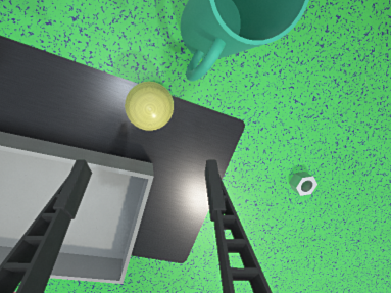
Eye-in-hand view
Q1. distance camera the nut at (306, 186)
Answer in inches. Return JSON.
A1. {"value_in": 13.6}

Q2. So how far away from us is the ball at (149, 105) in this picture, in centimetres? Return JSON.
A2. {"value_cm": 18.9}

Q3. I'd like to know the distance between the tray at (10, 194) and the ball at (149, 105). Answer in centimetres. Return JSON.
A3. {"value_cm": 23.0}

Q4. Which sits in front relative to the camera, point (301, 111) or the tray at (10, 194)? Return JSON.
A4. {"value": "tray at (10, 194)"}

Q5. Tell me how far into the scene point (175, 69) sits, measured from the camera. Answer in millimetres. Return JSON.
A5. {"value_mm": 237}

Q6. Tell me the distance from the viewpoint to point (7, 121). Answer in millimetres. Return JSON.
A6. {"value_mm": 203}

